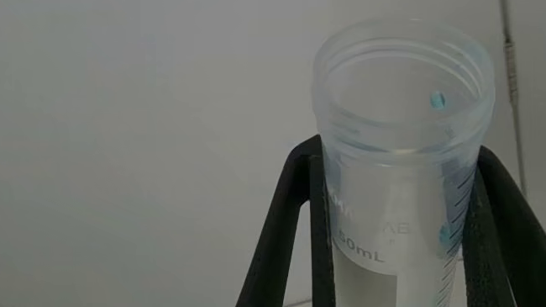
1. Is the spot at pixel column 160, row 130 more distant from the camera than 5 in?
yes
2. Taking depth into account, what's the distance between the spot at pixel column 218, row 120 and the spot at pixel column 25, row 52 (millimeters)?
~97 mm
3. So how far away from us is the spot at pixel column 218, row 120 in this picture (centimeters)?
~30.7 cm
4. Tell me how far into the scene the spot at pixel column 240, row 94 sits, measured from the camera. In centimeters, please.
~29.5 cm
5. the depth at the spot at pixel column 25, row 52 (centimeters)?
~27.8 cm
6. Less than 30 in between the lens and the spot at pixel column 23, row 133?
yes
